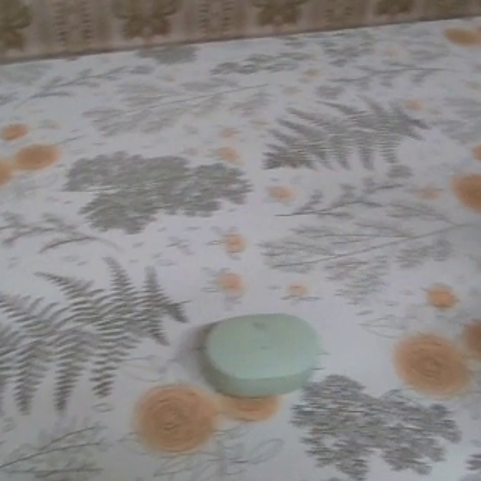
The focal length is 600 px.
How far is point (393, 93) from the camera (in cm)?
53.5
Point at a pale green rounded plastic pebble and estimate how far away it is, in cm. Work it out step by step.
Position in the image: (261, 353)
Endpoints: (203, 363), (321, 348)
Apparent size = √((321 - 203)² + (363 - 348)²) = 119 px
Physical size ≈ 6.1 cm
Depth = focal length × physical size / apparent size = 600 × 6.1 / 119 = 30.8 cm
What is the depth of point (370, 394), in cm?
31.8
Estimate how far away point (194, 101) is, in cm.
50.4
